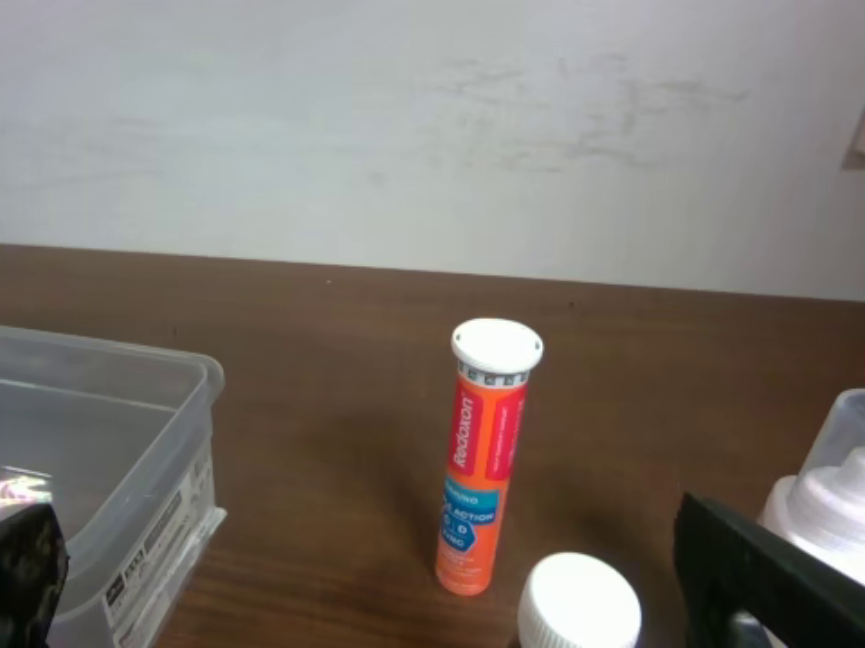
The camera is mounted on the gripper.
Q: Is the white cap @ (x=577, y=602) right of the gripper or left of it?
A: right
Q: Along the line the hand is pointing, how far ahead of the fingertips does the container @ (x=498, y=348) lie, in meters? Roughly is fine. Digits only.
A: 0.12
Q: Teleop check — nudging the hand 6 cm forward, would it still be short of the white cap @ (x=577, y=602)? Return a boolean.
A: false
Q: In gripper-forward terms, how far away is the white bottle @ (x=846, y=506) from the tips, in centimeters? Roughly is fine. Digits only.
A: 7
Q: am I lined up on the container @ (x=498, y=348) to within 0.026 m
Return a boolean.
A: false
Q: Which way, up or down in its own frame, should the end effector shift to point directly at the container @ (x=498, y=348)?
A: down
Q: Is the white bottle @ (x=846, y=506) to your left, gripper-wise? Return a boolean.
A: false
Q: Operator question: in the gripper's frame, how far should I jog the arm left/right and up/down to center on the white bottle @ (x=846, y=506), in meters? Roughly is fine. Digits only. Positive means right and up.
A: (0.16, -0.06)
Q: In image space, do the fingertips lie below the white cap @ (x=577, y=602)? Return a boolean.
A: false
